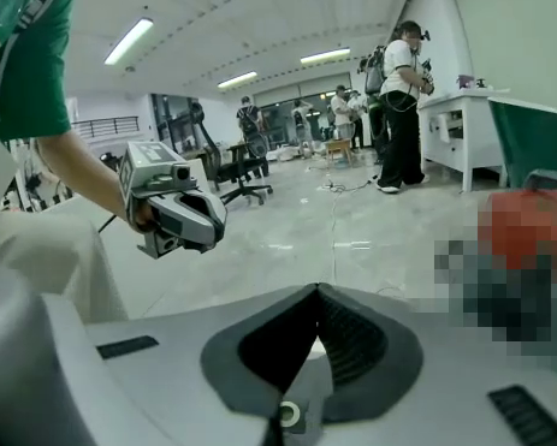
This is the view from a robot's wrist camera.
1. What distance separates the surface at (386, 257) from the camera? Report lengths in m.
About 0.699 meters
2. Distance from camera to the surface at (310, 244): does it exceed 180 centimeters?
No
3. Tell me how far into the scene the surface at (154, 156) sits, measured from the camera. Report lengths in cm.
About 24.9 centimeters
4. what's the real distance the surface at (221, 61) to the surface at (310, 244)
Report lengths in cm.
About 501.5 centimeters
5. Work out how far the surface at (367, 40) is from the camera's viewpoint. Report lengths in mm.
About 2532 millimeters
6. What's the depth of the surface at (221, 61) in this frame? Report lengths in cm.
About 348.6 centimeters
